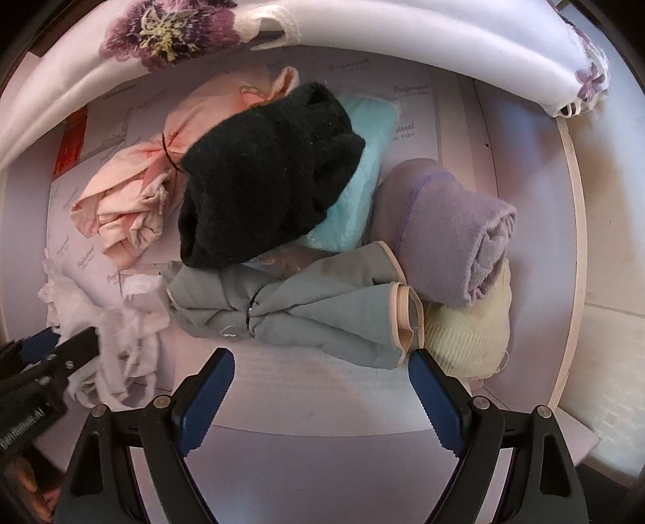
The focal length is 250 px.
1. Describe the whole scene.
A wide-angle view looks down into a pale, drawer-like space holding several rolled or bunched fabrics on a papery liner. A white cloth with purple flowers hangs across the top, and two dark gripper jaws with blue pads reach in from the bottom. Pale tiled floor shows on the right.
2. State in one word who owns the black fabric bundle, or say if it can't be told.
Unknown
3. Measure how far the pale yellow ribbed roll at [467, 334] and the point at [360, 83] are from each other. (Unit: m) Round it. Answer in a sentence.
The distance is about 0.26 metres.
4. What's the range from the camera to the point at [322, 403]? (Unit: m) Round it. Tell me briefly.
Close to 0.20 metres.
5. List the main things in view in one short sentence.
There are black, peach, grey, purple and pale yellow fabric bundles, a light blue packet, a crumpled white item, a floral cloth and two gripper jaws.
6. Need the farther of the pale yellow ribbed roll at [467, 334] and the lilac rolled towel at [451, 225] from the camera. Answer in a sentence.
The pale yellow ribbed roll is further.
